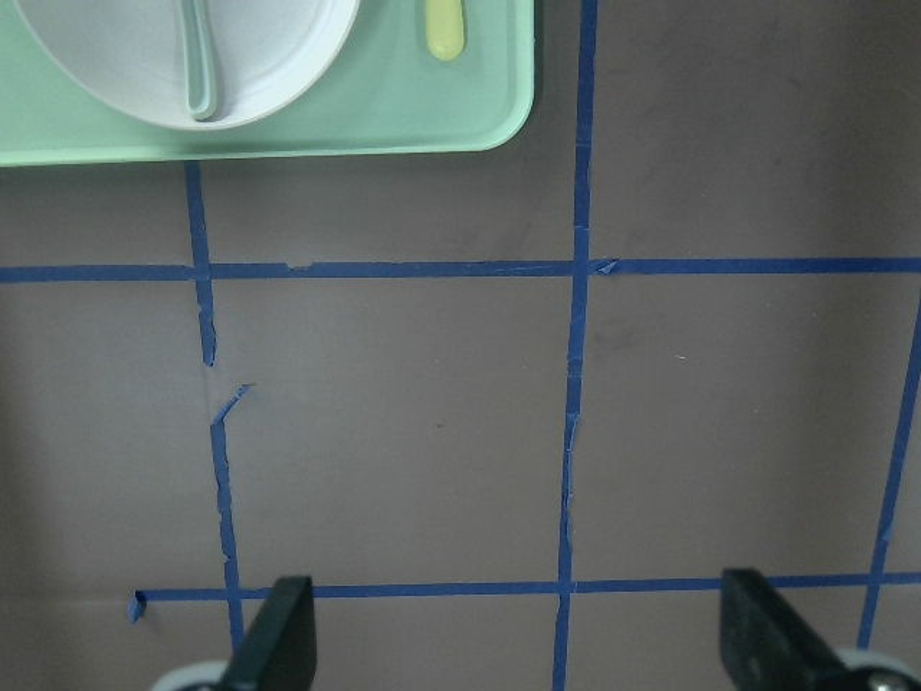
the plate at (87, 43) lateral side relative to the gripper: left
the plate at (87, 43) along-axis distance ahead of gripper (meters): 0.248
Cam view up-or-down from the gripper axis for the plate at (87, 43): up
